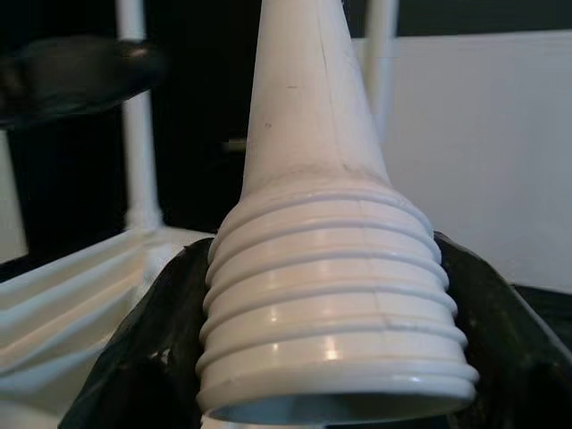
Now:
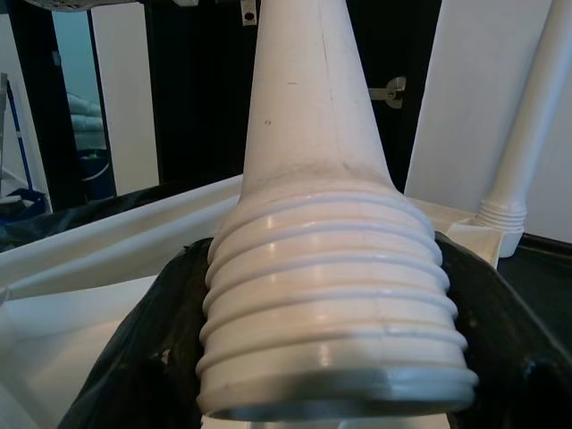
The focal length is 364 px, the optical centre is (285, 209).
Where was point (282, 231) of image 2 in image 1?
moved
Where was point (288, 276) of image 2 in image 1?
moved
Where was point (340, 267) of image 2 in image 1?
moved
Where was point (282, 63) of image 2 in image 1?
moved
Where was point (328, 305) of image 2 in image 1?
moved
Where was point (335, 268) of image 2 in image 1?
moved
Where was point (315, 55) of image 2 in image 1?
moved
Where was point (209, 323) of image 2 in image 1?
on the gripper
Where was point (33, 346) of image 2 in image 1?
out of view
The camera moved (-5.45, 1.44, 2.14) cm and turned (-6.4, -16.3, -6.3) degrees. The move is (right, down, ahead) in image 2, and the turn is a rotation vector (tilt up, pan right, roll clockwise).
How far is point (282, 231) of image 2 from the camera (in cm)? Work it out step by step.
Match in image 1: it moved, so can't triangulate
Depth: about 6.0 cm
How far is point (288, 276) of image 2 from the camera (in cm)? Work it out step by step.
Match in image 1: it moved, so can't triangulate
Depth: about 5.7 cm
